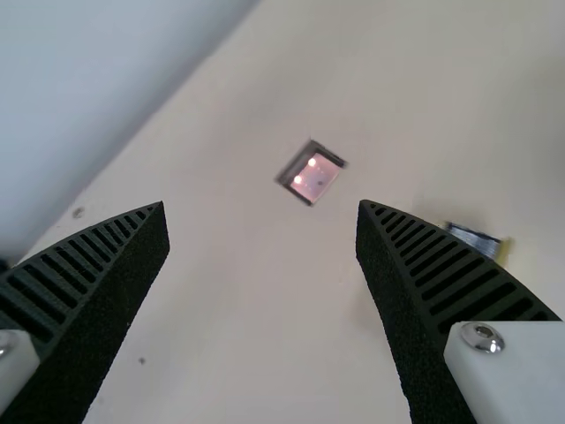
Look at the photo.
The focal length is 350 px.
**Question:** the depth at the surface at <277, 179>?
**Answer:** 14.8 inches

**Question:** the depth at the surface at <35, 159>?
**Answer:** 16.8 inches

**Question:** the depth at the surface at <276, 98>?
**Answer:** 16.2 inches

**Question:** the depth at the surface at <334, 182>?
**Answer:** 14.1 inches

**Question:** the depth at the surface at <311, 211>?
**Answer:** 14.0 inches

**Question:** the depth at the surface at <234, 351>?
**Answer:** 13.0 inches

